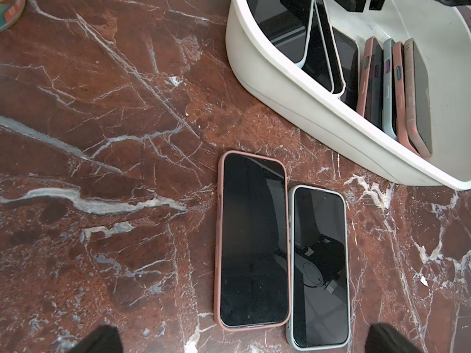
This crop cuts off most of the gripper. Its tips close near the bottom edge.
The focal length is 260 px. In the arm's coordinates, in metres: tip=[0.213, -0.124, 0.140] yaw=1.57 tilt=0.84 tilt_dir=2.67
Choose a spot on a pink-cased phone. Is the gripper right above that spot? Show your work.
Pink-cased phone: pixel (219, 194)
Spot straight below the gripper: (170, 298)
Gap right in the image ≈ 0.037 m
Gap up in the image ≈ 0.082 m
Image right, in the arm's axes = (cos(yaw), sin(yaw)) = (cos(1.57), sin(1.57)) = (0.001, 1.000)
Image up, in the arm's axes = (-sin(yaw), cos(yaw)) = (-1.000, 0.001)
Move = gap right × image right + gap up × image up = 0.037 × (0.001, 1.000) + 0.082 × (-1.000, 0.001) = (-0.082, 0.037) m
New position = tip + move = (0.213, -0.124) + (-0.082, 0.037) = (0.131, -0.087) m
Distance to move = √((-0.082)² + 0.037²) = 0.090 m
Lined up (within 0.02 m)? 0.090 ≥ 0.02, so no
